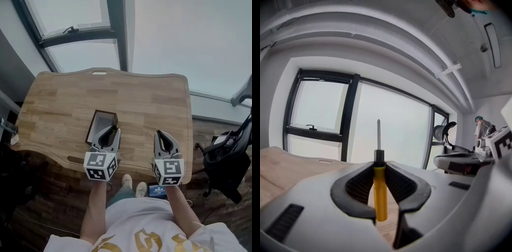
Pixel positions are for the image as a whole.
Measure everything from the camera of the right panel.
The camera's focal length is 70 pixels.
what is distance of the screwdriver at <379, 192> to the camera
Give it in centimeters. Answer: It's roughly 8.6cm from the lens.
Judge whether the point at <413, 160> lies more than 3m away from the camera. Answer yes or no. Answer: no
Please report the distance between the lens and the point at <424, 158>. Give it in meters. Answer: It's roughly 1.506m from the lens.
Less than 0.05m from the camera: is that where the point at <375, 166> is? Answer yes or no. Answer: no
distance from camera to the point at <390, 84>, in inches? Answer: 43.5in, roughly.
